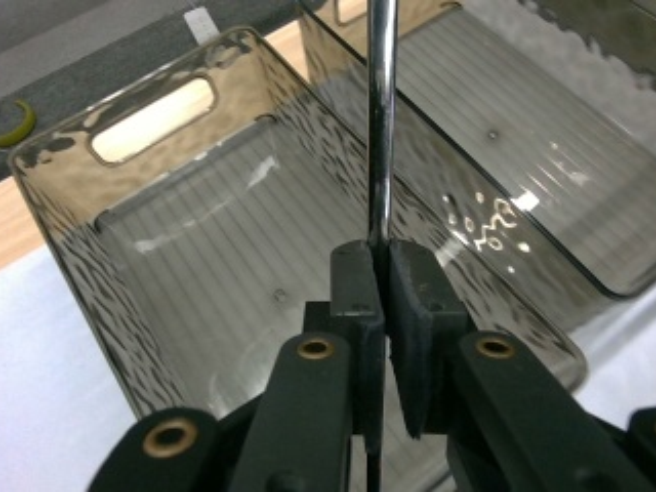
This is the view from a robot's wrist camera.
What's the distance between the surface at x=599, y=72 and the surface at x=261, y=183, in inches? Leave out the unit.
9.5
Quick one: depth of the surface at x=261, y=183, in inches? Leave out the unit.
12.2
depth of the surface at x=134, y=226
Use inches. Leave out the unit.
12.0
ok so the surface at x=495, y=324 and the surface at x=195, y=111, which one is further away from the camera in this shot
surface at x=195, y=111
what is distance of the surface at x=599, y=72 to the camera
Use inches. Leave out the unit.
11.6
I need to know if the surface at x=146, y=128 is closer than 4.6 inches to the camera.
no
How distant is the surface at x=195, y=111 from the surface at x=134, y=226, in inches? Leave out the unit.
3.4
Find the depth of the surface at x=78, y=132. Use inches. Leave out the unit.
10.1
